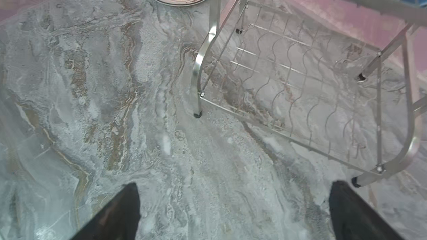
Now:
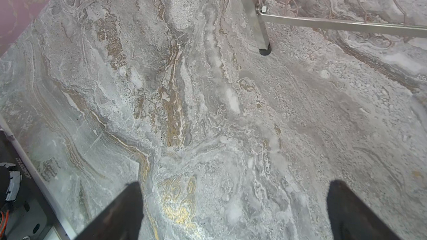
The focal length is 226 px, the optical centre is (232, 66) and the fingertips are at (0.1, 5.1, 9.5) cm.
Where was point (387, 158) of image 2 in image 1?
[251, 200]
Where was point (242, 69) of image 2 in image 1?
[179, 123]
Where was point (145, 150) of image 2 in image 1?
[87, 169]
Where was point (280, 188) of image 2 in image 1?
[184, 211]
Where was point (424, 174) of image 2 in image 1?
[267, 212]
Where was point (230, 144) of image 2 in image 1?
[157, 176]
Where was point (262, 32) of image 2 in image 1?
[198, 102]
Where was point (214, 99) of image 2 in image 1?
[153, 141]
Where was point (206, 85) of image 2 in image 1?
[150, 129]
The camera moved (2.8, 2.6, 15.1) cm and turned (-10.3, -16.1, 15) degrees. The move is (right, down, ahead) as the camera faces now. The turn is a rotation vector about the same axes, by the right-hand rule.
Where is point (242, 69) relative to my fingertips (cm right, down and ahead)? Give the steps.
Same point in image 1: (179, 123)
Lens distortion: small, but non-square pixels can throw off triangulation
Depth ~ 29.8 cm
Right of the camera = (x - centre x) * depth / focal length = (242 - 232) * 29.8 / 226 = 1.3 cm
Down from the camera = (y - centre y) * depth / focal length = (69 - 66) * 29.8 / 226 = 0.4 cm
Offset = (right, down, depth) - fingertips = (1.3, 0.4, 29.8) - (0.1, 5.1, 9.5) = (1.2, -4.7, 20.3) cm
Between the fingers? no
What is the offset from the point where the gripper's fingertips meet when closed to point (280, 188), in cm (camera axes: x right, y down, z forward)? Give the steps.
Same point in image 1: (184, 211)
Lens distortion: small, but non-square pixels can throw off triangulation
Depth ~ 23.6 cm
Right of the camera ~ 5.0 cm
Down from the camera ~ 11.9 cm
Offset = (right, down, depth) - fingertips = (5.0, 11.9, 23.6) - (0.1, 5.1, 9.5) = (4.9, 6.8, 14.1) cm
Between the fingers? no
